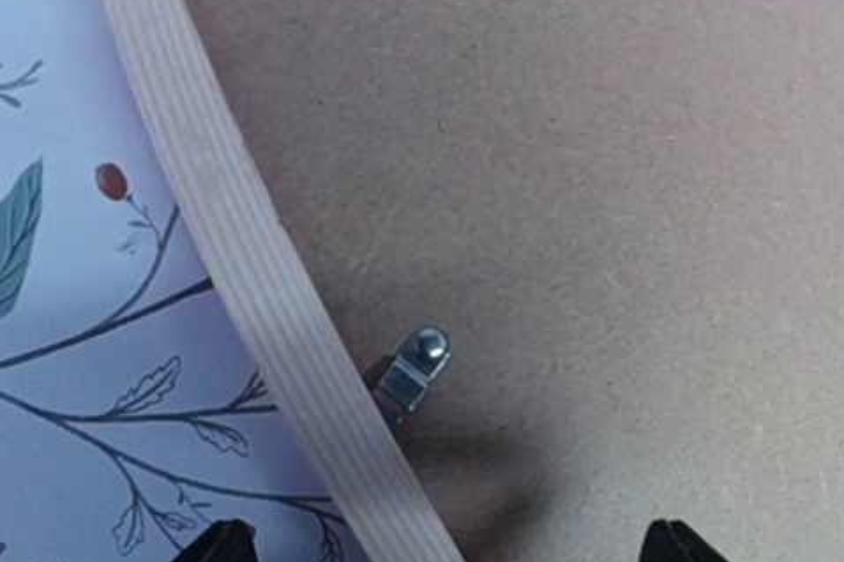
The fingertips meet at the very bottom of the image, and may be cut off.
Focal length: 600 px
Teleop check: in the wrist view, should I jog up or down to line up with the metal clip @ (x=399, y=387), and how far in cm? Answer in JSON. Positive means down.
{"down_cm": -2.0}
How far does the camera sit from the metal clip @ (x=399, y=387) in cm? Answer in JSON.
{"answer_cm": 10.6}
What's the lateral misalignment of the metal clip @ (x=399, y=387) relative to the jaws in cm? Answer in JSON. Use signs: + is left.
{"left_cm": 0.9}
